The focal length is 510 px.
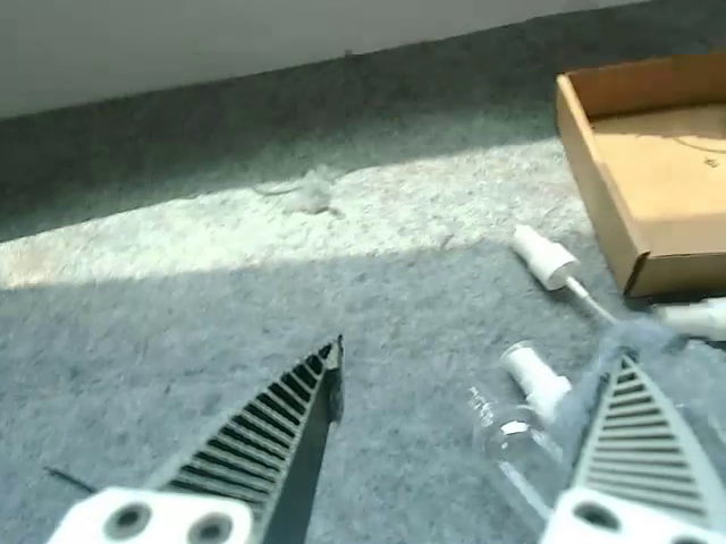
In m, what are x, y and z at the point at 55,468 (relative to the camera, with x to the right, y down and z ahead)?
(-0.177, 0.114, 0.295)

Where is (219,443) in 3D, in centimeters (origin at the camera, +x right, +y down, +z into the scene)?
(-2.6, 3.2, 9.5)

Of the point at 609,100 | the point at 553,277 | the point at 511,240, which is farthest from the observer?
the point at 609,100

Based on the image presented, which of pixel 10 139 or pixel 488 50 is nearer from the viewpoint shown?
pixel 488 50

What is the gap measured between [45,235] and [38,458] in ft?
0.581

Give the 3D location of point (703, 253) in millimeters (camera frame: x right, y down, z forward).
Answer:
(160, -8, 241)

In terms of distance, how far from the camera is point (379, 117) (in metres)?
0.396

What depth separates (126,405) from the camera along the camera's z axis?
0.307m

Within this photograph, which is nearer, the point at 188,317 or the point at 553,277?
the point at 553,277

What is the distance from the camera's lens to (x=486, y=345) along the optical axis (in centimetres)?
28.2

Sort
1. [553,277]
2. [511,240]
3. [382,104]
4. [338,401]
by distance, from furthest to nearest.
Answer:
[382,104]
[511,240]
[553,277]
[338,401]

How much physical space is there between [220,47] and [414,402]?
0.347m

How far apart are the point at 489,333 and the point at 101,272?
271 mm

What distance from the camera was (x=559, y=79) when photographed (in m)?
0.326

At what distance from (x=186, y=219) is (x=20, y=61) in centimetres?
23.0

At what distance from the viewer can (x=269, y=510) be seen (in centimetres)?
7.9

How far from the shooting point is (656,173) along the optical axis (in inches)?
12.50

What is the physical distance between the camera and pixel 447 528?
241 mm

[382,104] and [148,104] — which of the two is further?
[148,104]

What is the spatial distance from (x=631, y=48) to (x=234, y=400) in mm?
375

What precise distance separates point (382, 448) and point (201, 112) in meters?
0.324

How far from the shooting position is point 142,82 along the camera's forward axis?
1.533ft

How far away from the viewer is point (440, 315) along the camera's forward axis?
0.975 feet
